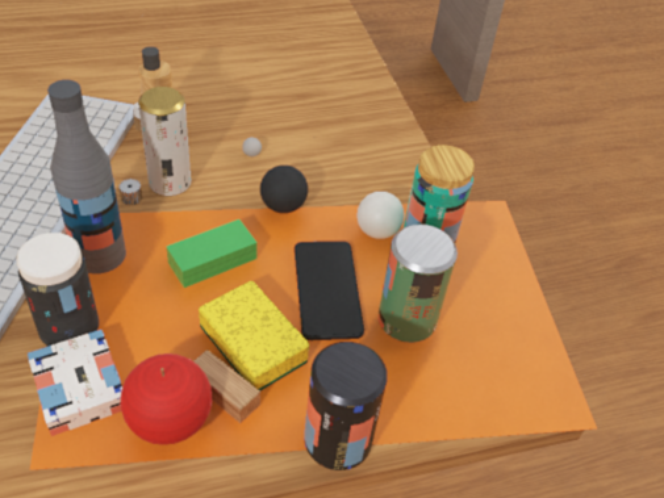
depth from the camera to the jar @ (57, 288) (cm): 71
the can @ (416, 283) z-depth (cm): 75
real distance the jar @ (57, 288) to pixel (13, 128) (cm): 41
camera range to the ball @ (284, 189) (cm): 90
